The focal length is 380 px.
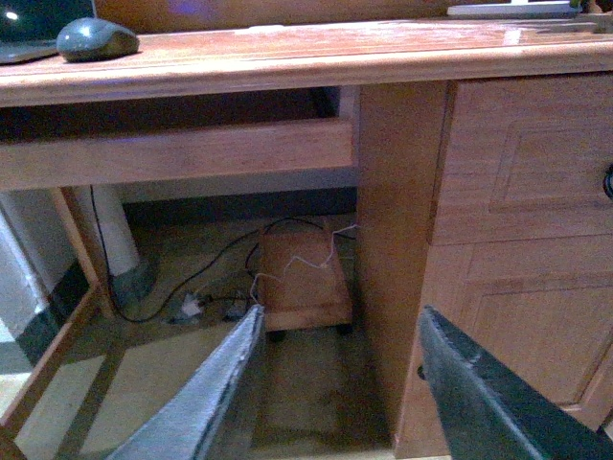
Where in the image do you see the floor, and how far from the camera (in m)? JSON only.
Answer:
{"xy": [302, 369], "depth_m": 0.938}

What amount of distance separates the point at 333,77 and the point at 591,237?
1.266ft

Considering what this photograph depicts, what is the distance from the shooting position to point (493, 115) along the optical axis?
1.234 feet

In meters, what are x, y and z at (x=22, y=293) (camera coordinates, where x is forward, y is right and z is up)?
(0.932, -0.702, -0.146)

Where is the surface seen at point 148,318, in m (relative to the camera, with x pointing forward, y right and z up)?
(1.130, -0.470, -0.250)

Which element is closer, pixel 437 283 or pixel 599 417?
pixel 437 283

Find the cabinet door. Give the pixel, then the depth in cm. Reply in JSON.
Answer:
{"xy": [535, 249], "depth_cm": 47.8}

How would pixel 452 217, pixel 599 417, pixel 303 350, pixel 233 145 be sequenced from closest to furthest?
pixel 233 145
pixel 452 217
pixel 599 417
pixel 303 350

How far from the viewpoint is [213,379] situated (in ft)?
0.24

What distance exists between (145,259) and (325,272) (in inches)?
24.18

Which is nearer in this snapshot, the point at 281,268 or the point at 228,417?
the point at 228,417

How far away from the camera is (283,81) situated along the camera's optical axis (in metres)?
0.33

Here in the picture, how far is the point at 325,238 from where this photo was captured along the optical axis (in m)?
1.27

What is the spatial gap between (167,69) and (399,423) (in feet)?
2.20

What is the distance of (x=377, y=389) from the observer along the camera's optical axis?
2.884ft

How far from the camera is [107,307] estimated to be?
1.13 m

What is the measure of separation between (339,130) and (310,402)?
0.70 meters

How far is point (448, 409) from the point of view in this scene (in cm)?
8.5

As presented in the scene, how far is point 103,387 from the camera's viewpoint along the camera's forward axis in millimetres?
935
